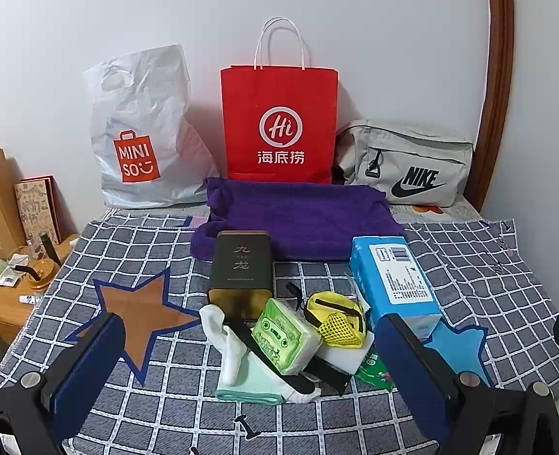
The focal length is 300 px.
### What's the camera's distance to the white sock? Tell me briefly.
From the viewpoint of this photo, the white sock is 12.2 inches away.

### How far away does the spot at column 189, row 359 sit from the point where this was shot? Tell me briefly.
The depth of the spot at column 189, row 359 is 12.6 inches.

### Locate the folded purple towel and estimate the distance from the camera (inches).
column 295, row 218, 22.9 inches

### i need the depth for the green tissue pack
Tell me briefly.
The green tissue pack lies at roughly 11.7 inches from the camera.

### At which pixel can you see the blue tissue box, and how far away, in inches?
column 394, row 282, 14.5 inches

